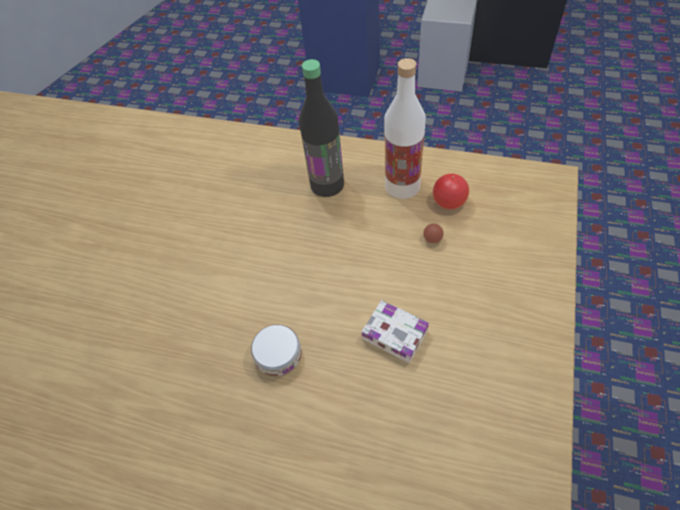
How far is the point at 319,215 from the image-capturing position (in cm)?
108.7

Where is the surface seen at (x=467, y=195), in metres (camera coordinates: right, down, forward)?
(0.254, -0.118, 1.034)

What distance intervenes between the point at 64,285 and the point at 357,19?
5.976 feet

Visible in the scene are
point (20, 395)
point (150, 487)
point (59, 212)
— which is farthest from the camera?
point (59, 212)

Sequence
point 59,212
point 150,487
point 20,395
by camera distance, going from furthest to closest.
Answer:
1. point 59,212
2. point 20,395
3. point 150,487

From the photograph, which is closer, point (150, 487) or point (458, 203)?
point (150, 487)

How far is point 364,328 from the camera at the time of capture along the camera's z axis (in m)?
0.896

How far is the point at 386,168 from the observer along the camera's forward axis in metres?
1.058

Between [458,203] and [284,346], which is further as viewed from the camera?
[458,203]

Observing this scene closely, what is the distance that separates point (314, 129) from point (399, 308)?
365mm

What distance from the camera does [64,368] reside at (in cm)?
92.8

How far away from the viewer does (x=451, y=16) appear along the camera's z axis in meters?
2.370

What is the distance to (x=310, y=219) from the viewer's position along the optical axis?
3.551 feet

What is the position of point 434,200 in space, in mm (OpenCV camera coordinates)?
(194, -112, 1060)

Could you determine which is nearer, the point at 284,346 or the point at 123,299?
the point at 284,346

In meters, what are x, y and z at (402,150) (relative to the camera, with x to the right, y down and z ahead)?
(0.119, -0.199, 0.982)

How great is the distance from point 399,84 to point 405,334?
1.415 feet

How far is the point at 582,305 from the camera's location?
1.900 meters

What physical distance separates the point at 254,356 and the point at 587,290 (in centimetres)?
150.8

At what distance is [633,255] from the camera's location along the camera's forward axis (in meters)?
2.006

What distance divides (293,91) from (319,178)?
5.985ft

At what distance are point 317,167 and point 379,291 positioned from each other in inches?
11.08

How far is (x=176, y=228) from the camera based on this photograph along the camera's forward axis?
3.597 feet
